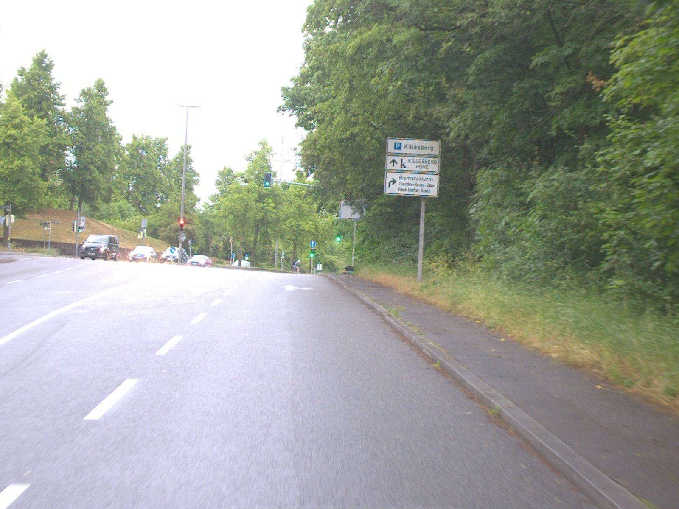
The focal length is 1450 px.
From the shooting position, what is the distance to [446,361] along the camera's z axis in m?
16.8

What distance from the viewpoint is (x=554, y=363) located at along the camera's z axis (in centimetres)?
1581

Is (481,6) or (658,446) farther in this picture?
(481,6)

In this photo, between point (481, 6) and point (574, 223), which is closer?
point (574, 223)

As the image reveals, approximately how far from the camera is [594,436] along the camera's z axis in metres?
10.2

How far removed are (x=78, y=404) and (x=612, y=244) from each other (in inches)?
519

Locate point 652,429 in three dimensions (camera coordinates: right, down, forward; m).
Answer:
(2.26, 1.26, 10.52)

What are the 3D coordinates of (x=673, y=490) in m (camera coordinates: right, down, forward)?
(1.86, 1.31, 8.11)

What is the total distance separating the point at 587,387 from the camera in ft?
43.4

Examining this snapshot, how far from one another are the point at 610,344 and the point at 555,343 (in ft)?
4.87

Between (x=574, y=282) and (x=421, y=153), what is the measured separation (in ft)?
59.5

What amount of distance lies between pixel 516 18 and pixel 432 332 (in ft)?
23.7

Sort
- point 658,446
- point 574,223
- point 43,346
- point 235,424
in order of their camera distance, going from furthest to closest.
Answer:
point 574,223, point 43,346, point 235,424, point 658,446

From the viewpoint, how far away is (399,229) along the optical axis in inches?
2405

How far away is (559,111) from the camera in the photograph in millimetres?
28162

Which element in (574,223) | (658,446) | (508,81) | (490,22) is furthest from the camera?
(508,81)

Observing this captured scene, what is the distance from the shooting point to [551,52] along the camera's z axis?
83.8 ft

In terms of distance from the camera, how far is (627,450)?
957cm

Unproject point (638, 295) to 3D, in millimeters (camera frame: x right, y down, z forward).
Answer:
(4011, 550, 19524)

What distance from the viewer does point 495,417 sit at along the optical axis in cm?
1173

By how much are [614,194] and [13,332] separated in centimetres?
934

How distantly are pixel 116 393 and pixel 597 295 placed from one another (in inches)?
371
